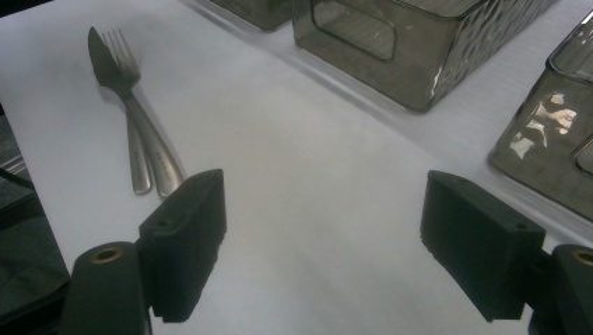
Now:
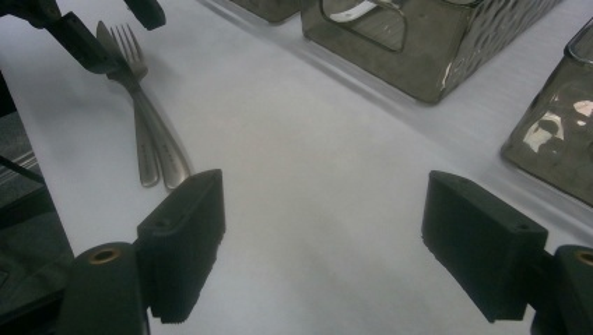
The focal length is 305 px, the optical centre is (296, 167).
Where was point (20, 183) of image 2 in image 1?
[7, 189]
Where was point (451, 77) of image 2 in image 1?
[439, 86]
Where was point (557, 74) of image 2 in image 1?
[539, 86]
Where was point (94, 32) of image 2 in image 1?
[86, 39]
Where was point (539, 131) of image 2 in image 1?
[523, 139]
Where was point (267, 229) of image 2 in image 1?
[260, 236]
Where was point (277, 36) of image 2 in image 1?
[269, 44]
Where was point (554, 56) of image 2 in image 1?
[538, 66]
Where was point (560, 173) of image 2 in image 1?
[544, 180]
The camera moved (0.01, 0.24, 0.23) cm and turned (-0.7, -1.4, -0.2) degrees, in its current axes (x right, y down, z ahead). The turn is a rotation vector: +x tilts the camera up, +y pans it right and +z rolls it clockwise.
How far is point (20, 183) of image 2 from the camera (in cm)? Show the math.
Same point in image 1: (7, 189)
Lens distortion: small
Without the rotation = (7, 189) rotated by (0.7, 1.4, 0.2) degrees = (21, 184)
Parallax in x = 21 - 20 = 1 px, too small to triangulate
Depth ≈ 102.9 cm
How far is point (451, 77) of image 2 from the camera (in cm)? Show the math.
Same point in image 1: (439, 86)
Lens distortion: small
Without the rotation = (439, 86) rotated by (0.7, 1.4, 0.2) degrees = (449, 82)
Parallax in y = 82 - 77 = 5 px, too small to triangulate
Depth ≈ 21.1 cm
